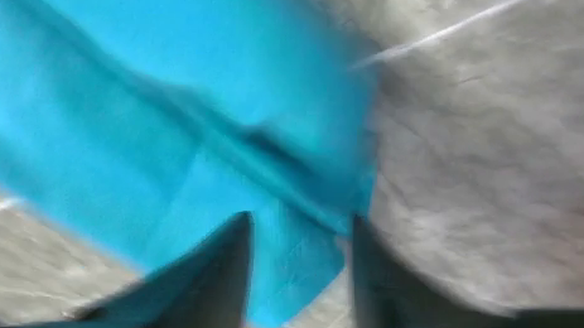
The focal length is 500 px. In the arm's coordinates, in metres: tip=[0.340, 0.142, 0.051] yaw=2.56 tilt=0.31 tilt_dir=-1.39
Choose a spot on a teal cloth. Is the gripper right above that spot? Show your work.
Teal cloth: at (114, 57)
Spot straight below the gripper: (311, 191)
Offset right in the picture ≈ -0.057 m
Offset up in the picture ≈ 0.044 m
Picture right, in the arm's axes = (cos(yaw), sin(yaw)) = (cos(2.56), sin(2.56)) = (-0.836, 0.549)
Picture up, in the arm's axes = (-sin(yaw), cos(yaw)) = (-0.549, -0.836)
Move = offset right * picture right + offset up * picture up = -0.057 * (-0.836, 0.549) + 0.044 * (-0.549, -0.836) = (0.023, -0.068) m
Goal = tip + move = (0.340, 0.142) + (0.023, -0.068) = (0.363, 0.074) m
Distance to move = sqrt(0.023^2 + (-0.068)^2) = 0.072 m
Lined up (within 0.02 m)? 0.072 >= 0.02, so no
